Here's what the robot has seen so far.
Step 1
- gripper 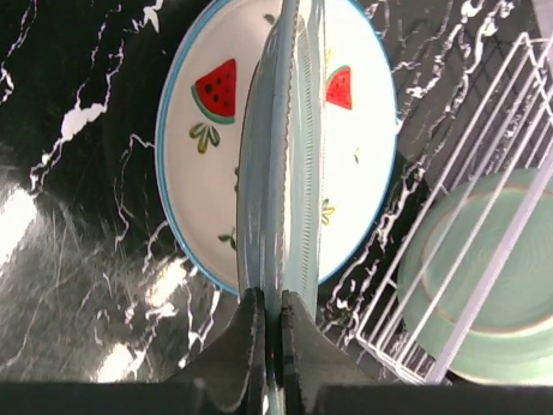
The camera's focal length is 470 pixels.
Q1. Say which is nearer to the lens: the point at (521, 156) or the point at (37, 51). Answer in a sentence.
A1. The nearer one is the point at (37, 51).

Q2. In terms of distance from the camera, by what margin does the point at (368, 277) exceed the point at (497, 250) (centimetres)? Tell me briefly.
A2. Approximately 8.8 cm.

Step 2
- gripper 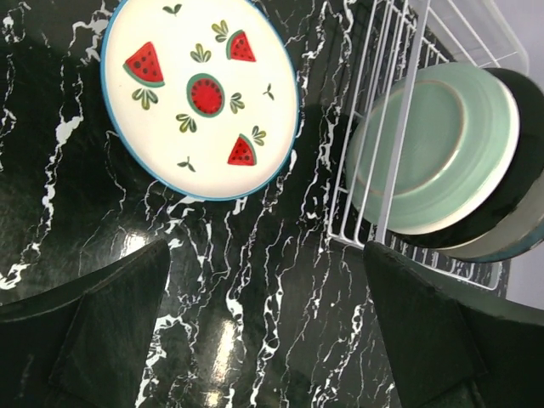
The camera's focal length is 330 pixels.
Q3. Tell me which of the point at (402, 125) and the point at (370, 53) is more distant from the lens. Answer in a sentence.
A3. That would be the point at (370, 53).

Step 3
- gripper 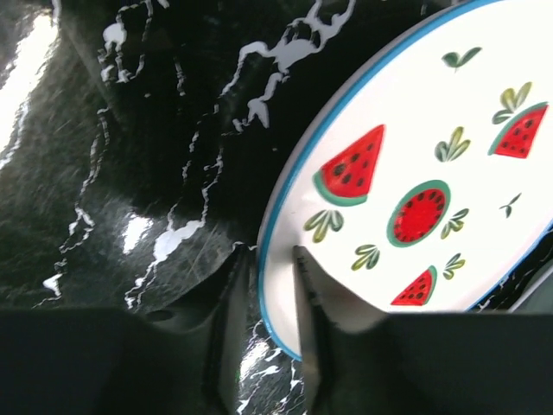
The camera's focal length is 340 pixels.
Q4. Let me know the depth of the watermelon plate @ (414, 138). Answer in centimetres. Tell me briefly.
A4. Around 14.6 cm.

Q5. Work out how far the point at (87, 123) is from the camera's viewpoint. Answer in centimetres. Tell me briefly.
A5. About 11.8 cm.

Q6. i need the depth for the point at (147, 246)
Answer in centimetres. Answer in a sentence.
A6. The camera is 15.2 cm from the point at (147, 246).

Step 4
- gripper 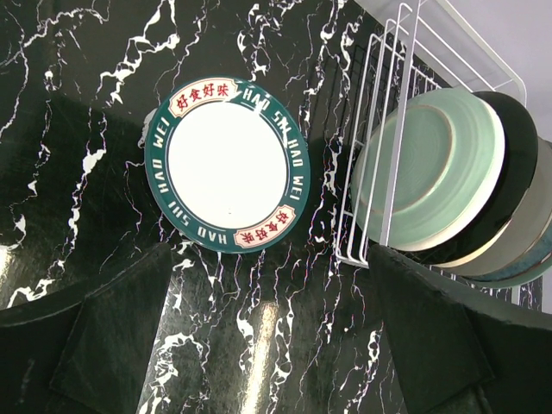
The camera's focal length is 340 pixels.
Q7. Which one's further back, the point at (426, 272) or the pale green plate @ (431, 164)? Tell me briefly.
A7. Probably the pale green plate @ (431, 164).

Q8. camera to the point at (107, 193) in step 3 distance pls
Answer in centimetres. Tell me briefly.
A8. Close to 13.3 cm.

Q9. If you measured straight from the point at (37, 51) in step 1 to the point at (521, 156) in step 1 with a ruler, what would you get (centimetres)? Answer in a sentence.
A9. It comes to 56.3 cm.

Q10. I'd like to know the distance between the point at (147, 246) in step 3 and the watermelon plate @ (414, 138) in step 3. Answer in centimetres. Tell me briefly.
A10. roughly 12.8 cm

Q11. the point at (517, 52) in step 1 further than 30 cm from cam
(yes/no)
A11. yes

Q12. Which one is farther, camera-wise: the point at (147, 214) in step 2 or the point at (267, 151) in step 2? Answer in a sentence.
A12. The point at (267, 151) in step 2 is the farther one.

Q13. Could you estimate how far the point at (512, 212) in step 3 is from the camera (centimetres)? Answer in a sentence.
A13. It's about 21.1 cm away.

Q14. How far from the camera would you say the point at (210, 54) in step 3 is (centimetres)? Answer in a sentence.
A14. It's 12.2 cm away.

